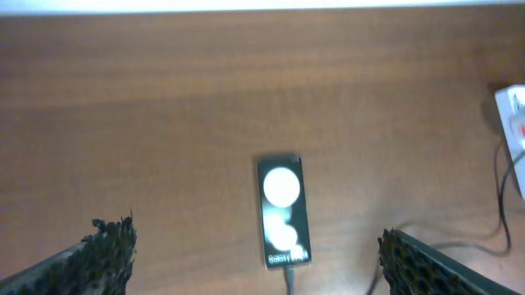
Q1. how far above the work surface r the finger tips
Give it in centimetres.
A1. 31.2

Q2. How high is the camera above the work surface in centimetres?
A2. 41.1

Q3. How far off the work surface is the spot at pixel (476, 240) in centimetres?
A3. 0.0

